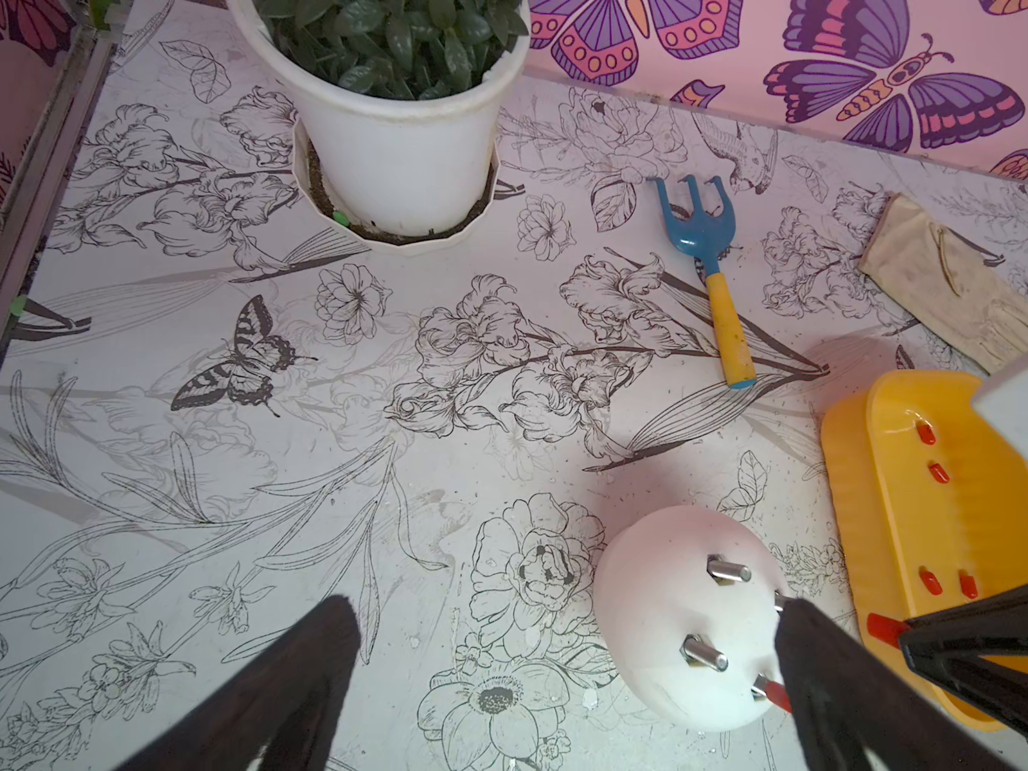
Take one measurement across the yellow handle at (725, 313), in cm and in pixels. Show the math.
True span: about 10.4 cm
Edges: (716, 273), (743, 387)
Apparent span = sqrt((743 - 716)^2 + (387 - 273)^2) = 117 px
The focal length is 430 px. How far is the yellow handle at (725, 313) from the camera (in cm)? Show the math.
Distance from the camera = focal length * true span / apparent span = 430 * 10.4 / 117 = 38.2 cm
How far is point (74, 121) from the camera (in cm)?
33.0
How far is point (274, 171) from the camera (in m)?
0.355
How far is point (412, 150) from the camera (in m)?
0.269
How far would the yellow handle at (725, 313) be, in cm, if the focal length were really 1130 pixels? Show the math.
Distance from the camera = focal length * true span / apparent span = 1130 * 10.4 / 117 = 100.4 cm
